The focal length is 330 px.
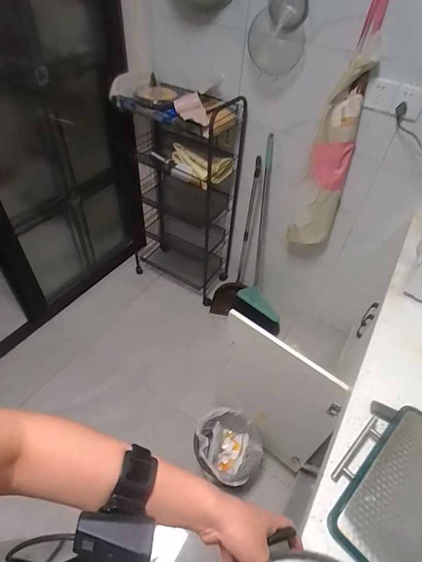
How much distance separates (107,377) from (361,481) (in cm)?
122.0

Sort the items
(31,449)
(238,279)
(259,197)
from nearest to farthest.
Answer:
(31,449) → (259,197) → (238,279)

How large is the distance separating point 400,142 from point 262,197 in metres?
0.561

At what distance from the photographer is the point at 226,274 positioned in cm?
192.0

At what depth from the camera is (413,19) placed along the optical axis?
111.7 centimetres

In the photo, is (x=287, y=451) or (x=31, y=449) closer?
(x=31, y=449)

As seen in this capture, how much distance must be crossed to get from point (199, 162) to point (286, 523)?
1.295 m

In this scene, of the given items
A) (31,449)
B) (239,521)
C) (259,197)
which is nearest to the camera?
(31,449)

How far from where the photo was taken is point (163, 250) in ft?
6.671

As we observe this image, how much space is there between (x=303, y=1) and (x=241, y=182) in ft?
2.103

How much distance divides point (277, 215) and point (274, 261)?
9.18 inches

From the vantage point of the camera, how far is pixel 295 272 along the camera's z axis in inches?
63.56

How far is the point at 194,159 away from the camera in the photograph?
55.68 inches

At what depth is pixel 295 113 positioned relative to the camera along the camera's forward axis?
1243 millimetres

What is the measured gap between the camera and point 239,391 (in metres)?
1.414

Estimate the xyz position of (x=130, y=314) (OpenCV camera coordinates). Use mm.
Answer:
(-436, 184, 1816)

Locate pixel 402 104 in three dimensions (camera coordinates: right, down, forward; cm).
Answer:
(60.3, -55.4, 105.1)

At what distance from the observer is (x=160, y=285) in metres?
1.918

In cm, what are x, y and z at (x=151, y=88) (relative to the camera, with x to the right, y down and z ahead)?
(-23.6, -76.3, 132.3)

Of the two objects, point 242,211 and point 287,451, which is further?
point 242,211

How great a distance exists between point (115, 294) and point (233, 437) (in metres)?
1.012

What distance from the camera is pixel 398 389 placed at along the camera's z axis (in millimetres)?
752
